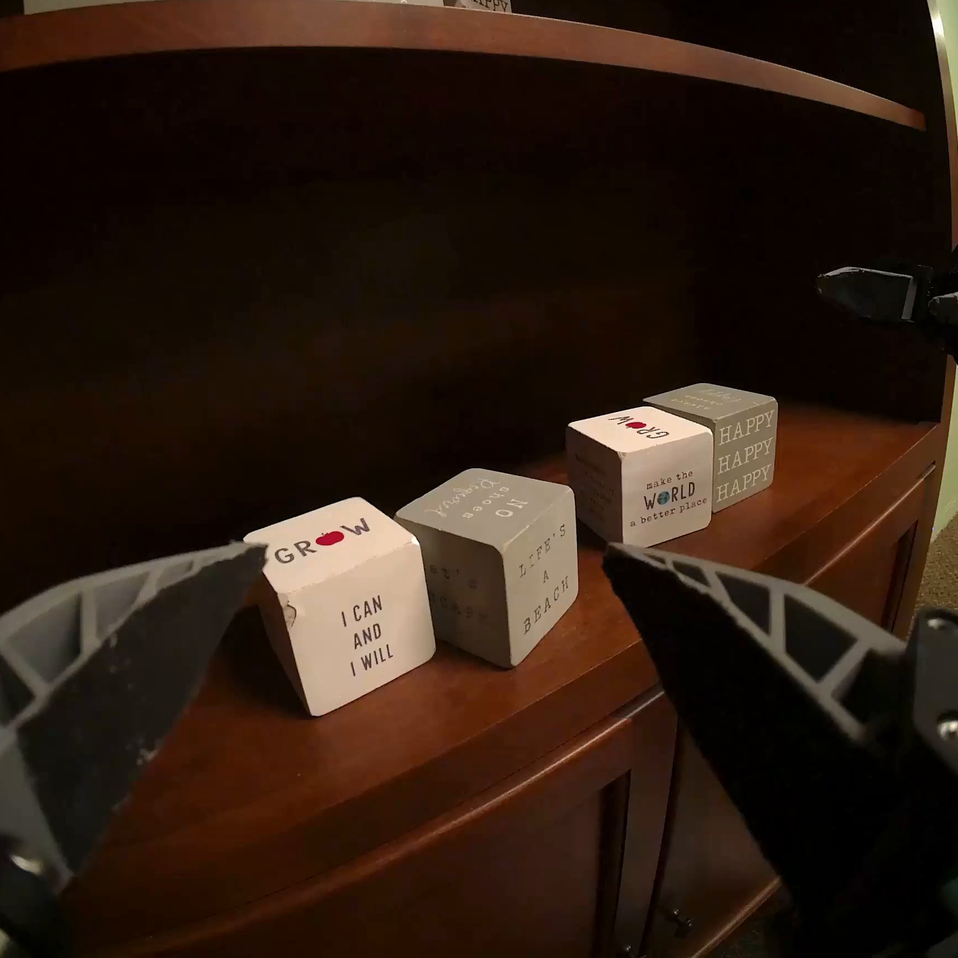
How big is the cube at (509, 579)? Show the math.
Physical size ≈ 10.9 cm
Endpoints: (471, 469), (533, 647)
Size in pixels = √((533 - 471)² + (647 - 469)²) = 188 px
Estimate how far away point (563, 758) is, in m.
0.26
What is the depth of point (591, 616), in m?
0.30
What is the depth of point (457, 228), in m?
0.51
